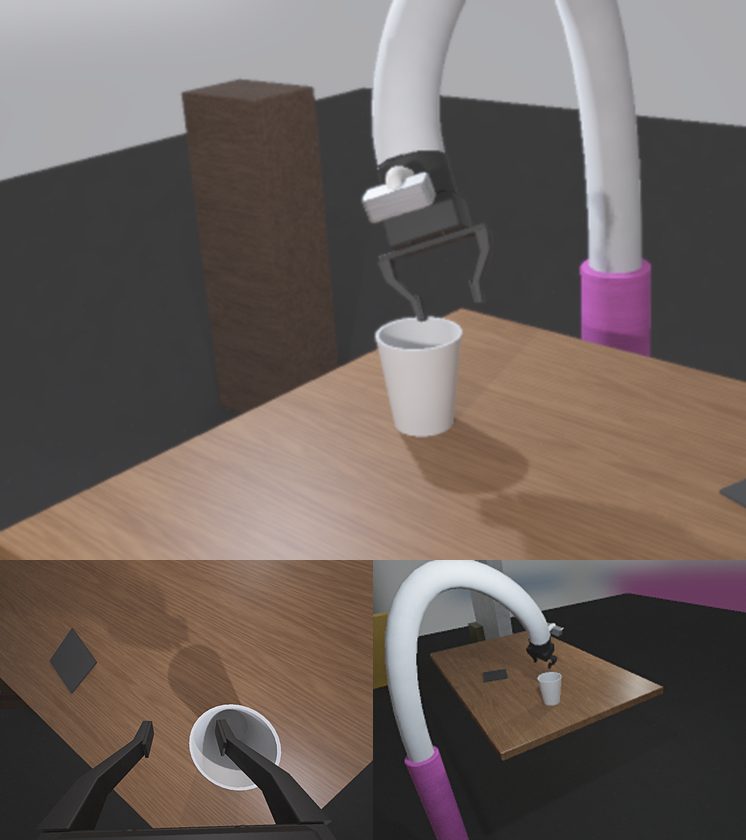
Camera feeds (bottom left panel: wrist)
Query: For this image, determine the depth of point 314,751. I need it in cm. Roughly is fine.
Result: 20
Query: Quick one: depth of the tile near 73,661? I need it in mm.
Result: 316
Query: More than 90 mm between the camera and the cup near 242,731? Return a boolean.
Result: True
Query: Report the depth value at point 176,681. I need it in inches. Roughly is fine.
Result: 10
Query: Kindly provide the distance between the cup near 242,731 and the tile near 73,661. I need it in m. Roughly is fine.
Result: 0.39
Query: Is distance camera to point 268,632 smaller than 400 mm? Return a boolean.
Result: True
